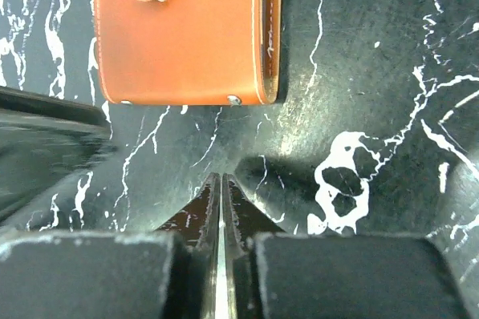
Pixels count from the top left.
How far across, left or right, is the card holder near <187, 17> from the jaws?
Left by 1.6 cm.
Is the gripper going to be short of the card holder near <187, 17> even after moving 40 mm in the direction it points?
Yes.
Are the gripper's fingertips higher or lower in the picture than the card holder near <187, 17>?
Lower.
